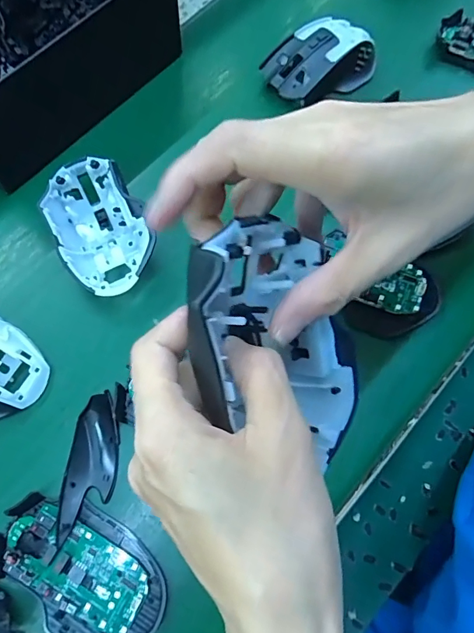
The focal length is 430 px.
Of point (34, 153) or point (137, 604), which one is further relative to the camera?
point (34, 153)

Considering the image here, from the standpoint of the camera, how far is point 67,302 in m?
0.34

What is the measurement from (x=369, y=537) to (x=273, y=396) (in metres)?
0.19

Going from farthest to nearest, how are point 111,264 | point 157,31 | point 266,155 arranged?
point 157,31
point 111,264
point 266,155

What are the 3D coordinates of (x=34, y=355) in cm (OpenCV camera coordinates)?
(-15.3, 3.1, 30.7)

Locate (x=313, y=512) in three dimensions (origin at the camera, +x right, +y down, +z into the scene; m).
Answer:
(0.024, 0.064, 0.139)

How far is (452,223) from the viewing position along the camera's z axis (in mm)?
176

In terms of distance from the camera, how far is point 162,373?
0.519ft

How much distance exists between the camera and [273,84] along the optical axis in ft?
1.37

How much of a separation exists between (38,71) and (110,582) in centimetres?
37.1

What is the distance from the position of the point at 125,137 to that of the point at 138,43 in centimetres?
8.4

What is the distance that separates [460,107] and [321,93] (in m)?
0.28

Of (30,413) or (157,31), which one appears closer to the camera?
(30,413)

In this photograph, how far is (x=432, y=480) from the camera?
0.30 metres

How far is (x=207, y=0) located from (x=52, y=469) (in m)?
0.49

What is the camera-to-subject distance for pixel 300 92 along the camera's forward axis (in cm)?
41.2

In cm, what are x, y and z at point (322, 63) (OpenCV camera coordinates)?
(7.2, -22.0, 40.9)

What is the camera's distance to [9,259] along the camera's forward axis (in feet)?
1.15

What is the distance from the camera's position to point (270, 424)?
148mm

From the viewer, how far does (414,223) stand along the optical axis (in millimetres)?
171

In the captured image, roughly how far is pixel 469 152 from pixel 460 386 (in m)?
0.21

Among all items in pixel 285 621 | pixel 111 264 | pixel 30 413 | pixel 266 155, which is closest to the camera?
pixel 285 621

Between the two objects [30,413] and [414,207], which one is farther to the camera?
[30,413]
